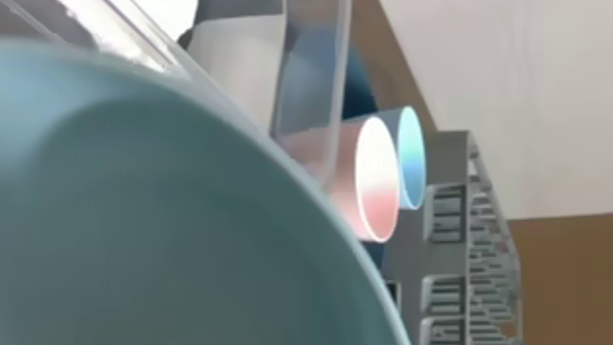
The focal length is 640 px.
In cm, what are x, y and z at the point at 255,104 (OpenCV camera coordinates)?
(-2.3, -3.3, 32.7)

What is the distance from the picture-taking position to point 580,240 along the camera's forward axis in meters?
1.182

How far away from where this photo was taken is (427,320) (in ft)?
1.903

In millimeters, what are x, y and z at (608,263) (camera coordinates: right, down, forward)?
(579, 175, 1142)

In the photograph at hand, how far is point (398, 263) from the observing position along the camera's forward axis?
613 mm

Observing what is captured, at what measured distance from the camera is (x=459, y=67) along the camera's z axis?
815mm

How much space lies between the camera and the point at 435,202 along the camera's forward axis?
627 mm

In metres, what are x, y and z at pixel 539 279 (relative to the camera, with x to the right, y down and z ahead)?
(0.456, 0.209, 1.184)

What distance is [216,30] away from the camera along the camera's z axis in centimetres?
35.8

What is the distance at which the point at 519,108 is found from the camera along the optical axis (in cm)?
88.4

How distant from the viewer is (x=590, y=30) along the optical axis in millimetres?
718

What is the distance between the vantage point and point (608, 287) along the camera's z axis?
1.125 m

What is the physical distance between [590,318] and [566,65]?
56.5 centimetres

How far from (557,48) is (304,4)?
0.520 meters
